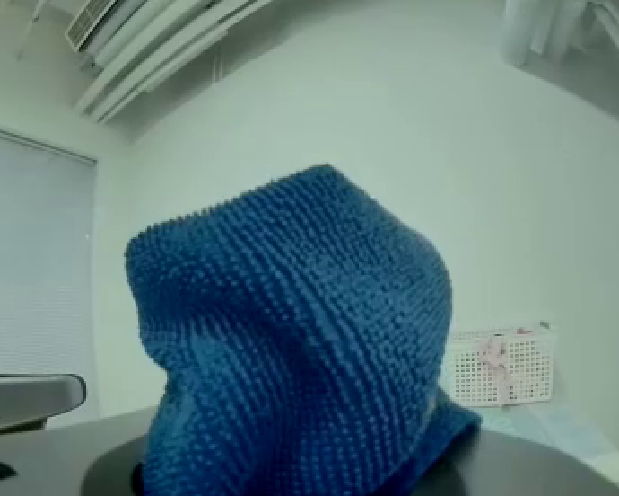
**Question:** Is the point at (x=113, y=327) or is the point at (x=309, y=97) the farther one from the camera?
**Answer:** The point at (x=113, y=327).

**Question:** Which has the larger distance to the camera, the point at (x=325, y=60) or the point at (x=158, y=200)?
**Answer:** The point at (x=158, y=200).

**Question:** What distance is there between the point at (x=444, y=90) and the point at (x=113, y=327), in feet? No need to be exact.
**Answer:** 8 ft.

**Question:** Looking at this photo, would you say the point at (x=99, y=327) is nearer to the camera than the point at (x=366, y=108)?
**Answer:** No.

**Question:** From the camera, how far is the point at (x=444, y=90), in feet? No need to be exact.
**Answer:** 3 ft.

